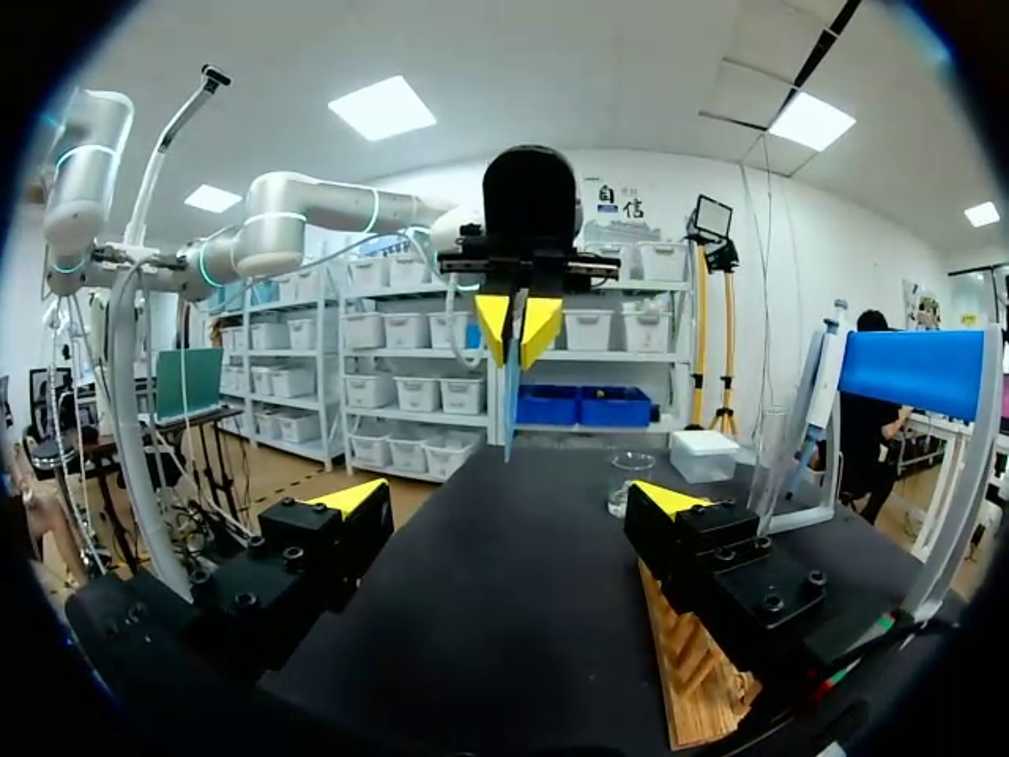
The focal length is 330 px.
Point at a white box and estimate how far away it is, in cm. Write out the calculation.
Location: (587, 327)
Edges: (588, 309), (588, 350)
Size in the image = 350 - 309 = 41 px
Real size ~ 23.5 cm
Distance = focal length * real size / size in the image = 330 * 23.5 / 41 = 189.1 cm
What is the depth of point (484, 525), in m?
0.415
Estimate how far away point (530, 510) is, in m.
0.462
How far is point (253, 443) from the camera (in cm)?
256.1
